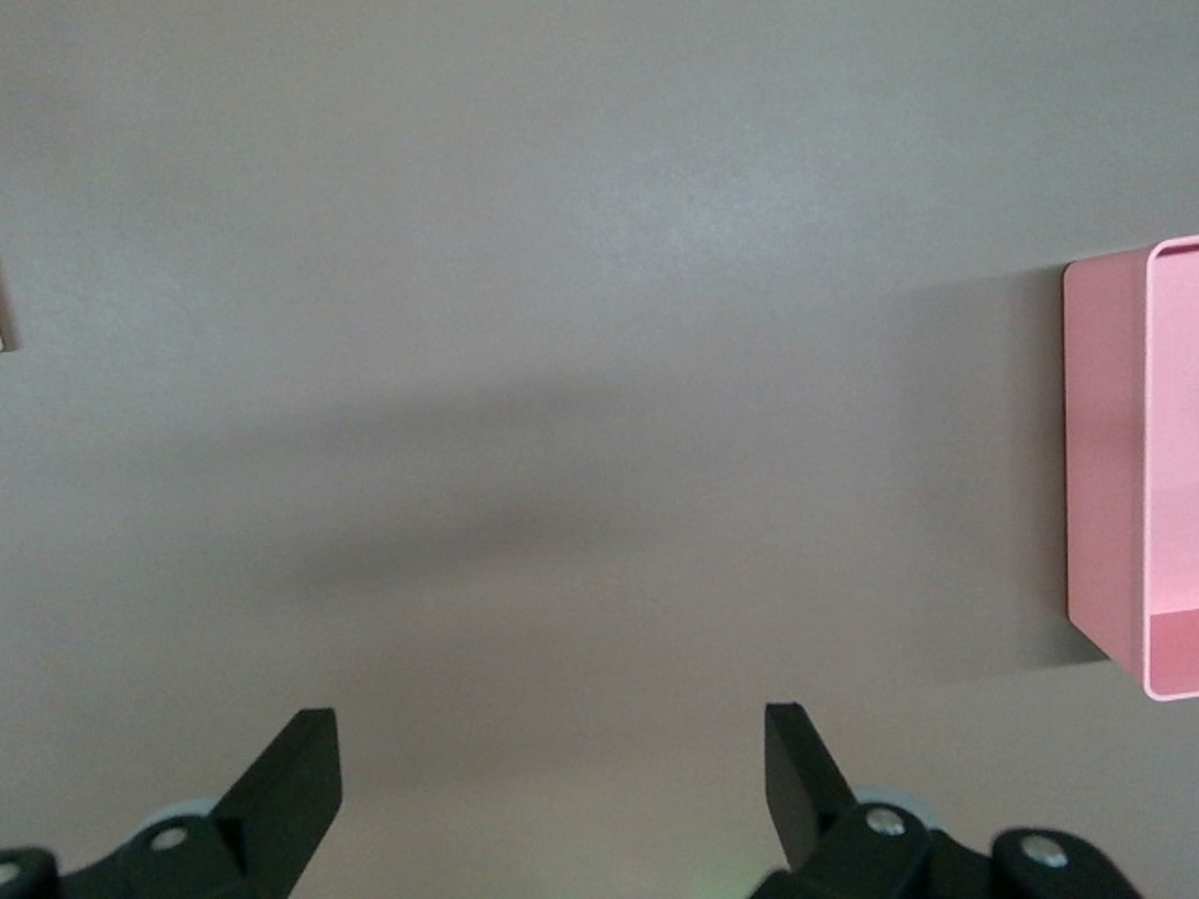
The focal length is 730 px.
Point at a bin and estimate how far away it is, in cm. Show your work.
Position in the image: (1115, 487)
Endpoints: (1130, 251), (1130, 673)
Apparent size = 673 - 251 = 422 px
Real size ≈ 30.5 cm
Distance = focal length * real size / apparent size = 730 * 30.5 / 422 = 52.8 cm
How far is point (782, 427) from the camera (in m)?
0.573
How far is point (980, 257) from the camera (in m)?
0.544
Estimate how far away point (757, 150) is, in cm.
53.0
